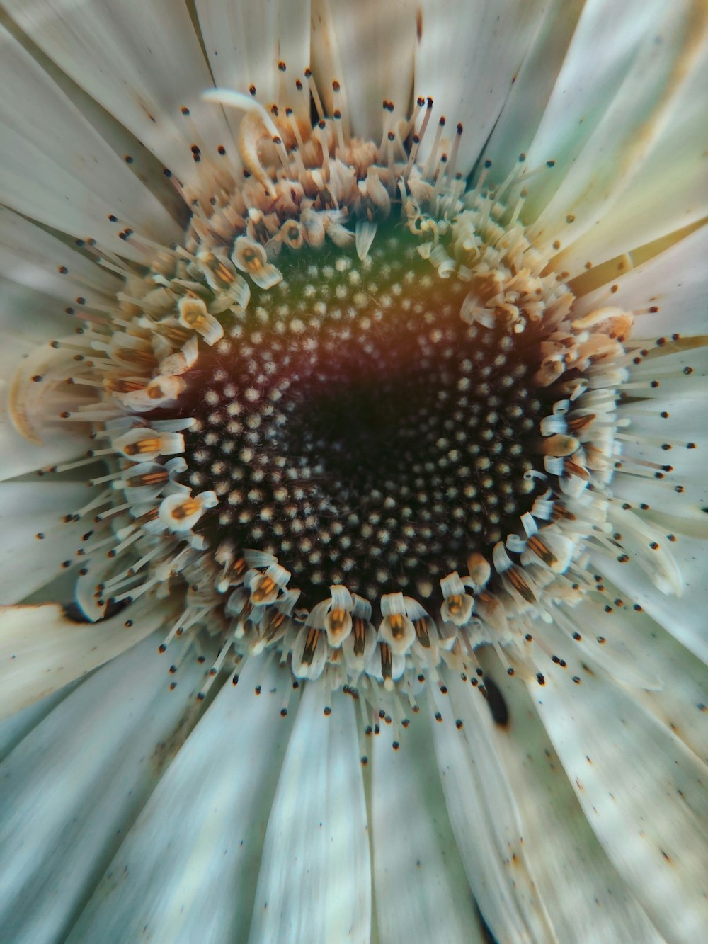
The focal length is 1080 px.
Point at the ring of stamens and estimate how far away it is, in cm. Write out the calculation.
Position in the image: (352, 411)
Opposite edges: (324, 124), (376, 680)
Span in the image = √((376 - 324)² + (680 - 124)²) = 558 px
Actual span ≈ 3.1 cm
Distance from the camera = focal length × actual span / span in the image = 1080 × 3.1 / 558 = 6.0 cm
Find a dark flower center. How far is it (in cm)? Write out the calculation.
Position in the image: (364, 425)
Opposite edges: (180, 400), (534, 448)
Span in the image = √((534 - 180)² + (448 - 400)²) = 357 px
Actual span ≈ 2.0 cm
Distance from the camera = focal length × actual span / span in the image = 1080 × 2.0 / 357 = 6.1 cm
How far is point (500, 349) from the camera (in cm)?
6.0
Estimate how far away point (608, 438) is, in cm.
6.2
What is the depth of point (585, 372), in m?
0.061
